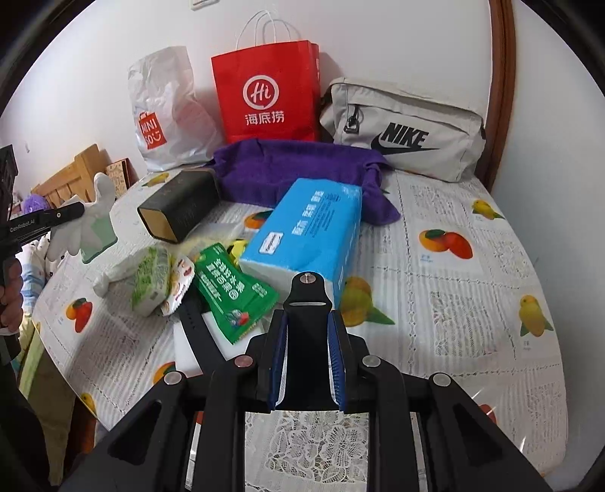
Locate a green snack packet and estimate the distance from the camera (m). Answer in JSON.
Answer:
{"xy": [230, 291], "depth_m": 0.199}

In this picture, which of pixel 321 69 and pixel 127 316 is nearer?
pixel 127 316

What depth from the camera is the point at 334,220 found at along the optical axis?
0.227 meters

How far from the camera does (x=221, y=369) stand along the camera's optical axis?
0.227ft

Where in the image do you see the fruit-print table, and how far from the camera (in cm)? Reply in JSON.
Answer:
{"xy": [453, 302], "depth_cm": 21.6}

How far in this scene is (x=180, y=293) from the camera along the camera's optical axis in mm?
204

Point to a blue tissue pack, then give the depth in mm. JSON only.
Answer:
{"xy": [311, 235], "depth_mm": 211}

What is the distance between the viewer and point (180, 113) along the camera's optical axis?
0.403 metres

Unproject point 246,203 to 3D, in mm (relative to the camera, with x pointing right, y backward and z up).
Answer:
(-100, -366, 89)

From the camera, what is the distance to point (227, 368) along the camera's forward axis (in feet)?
0.231

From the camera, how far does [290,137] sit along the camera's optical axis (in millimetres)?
492

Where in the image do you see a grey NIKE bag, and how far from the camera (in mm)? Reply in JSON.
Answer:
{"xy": [404, 128], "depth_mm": 378}

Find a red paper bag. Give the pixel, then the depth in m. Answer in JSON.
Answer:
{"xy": [264, 94], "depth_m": 0.421}

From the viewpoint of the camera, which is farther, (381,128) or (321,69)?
(321,69)

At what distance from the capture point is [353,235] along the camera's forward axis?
0.251 metres

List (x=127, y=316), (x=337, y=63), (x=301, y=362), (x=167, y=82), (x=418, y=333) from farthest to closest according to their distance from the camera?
(x=337, y=63), (x=167, y=82), (x=127, y=316), (x=418, y=333), (x=301, y=362)

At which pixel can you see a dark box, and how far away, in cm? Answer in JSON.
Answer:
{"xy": [177, 208], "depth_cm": 28.5}

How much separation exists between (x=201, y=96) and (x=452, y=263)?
746 millimetres

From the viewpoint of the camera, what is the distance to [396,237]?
11.51 inches

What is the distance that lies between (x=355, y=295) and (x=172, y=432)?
21.1cm

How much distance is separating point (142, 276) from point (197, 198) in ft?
0.503

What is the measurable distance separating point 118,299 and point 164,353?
12.5 cm

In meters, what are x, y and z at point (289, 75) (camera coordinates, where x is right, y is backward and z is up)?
(-0.037, -0.385, 0.388)
